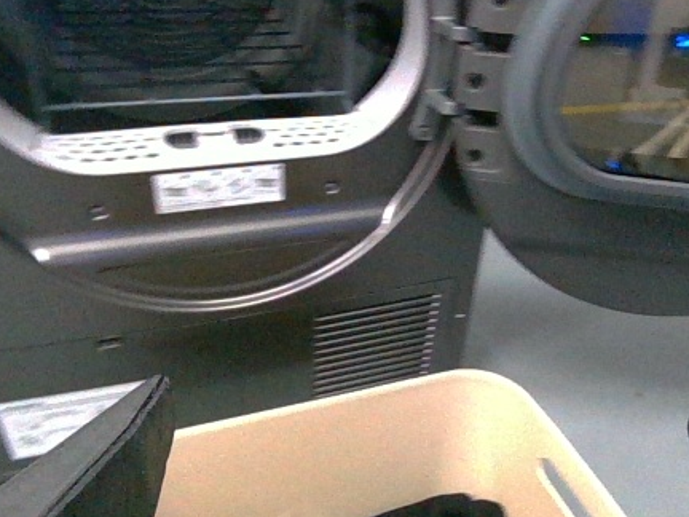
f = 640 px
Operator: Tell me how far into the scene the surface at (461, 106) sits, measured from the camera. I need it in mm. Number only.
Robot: 563
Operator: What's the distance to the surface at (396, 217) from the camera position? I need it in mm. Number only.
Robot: 641
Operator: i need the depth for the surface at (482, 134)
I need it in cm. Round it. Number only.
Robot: 56
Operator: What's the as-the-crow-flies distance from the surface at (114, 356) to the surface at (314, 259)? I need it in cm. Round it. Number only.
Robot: 22
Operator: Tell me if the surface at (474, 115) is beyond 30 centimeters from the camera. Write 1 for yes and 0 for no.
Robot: 1
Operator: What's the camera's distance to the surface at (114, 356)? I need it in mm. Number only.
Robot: 619
